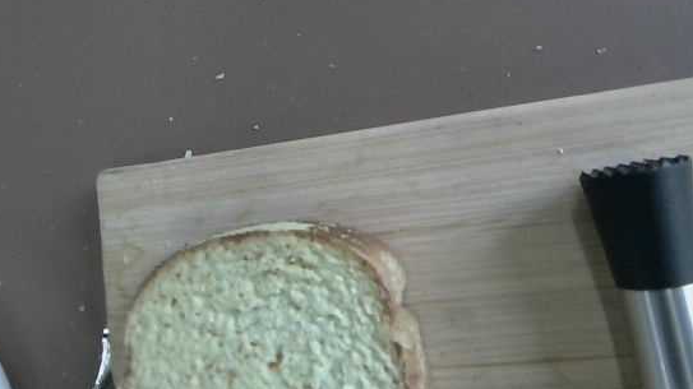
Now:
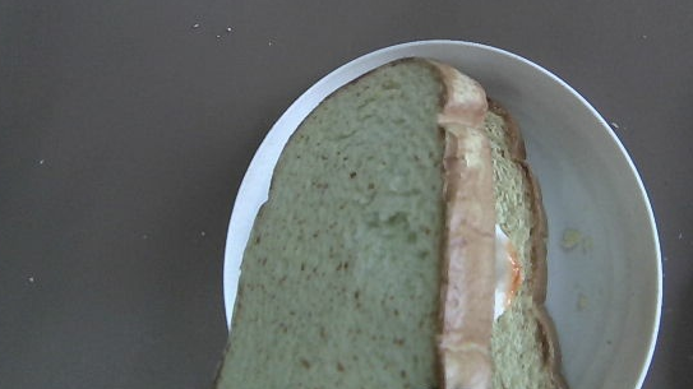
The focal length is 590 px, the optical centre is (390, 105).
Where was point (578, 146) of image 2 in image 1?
out of view
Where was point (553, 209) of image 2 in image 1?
out of view
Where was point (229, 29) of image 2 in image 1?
out of view
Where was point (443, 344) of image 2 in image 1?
out of view
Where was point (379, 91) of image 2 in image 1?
moved
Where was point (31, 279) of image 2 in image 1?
out of view
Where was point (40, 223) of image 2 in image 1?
out of view
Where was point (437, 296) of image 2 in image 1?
out of view
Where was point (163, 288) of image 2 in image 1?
out of view
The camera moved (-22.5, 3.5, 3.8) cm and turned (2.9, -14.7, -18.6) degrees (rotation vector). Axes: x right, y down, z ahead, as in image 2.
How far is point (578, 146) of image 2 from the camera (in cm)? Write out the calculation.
In image 1: out of view, so can't triangulate
Depth by eye: about 24.9 cm
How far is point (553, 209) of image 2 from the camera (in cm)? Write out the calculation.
In image 1: out of view, so can't triangulate
Depth by eye: about 26.1 cm
